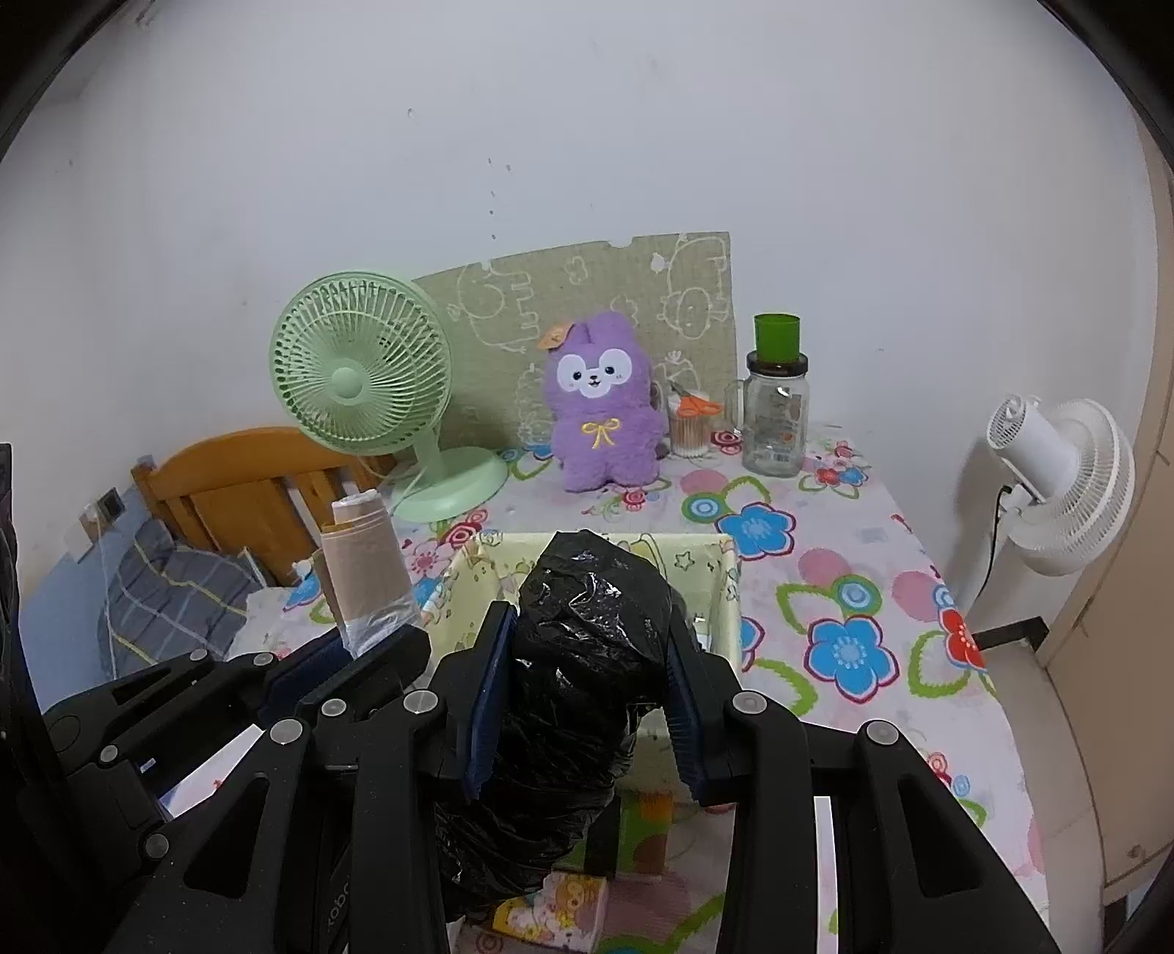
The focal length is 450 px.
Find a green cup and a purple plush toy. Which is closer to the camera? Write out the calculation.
Green cup: pixel (778, 333), depth: about 43.0 cm
Purple plush toy: pixel (602, 403), depth: about 51.9 cm
Compare the depths: 43.0 < 51.9
Closer: green cup
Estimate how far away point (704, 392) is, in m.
0.611
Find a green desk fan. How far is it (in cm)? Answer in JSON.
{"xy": [365, 382], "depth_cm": 41.2}
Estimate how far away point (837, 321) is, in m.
0.521
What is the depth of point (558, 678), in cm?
9.4
